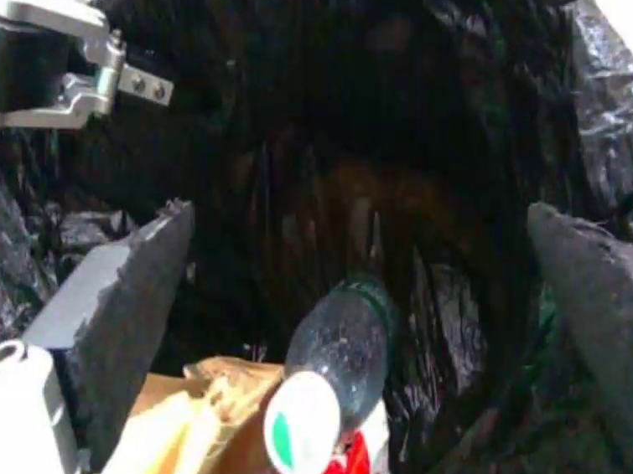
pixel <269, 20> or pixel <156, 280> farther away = pixel <269, 20>
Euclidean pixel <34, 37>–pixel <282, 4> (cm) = 11.4
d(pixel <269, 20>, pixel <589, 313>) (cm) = 19.1
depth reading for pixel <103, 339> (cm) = 7.8
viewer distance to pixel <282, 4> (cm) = 21.9
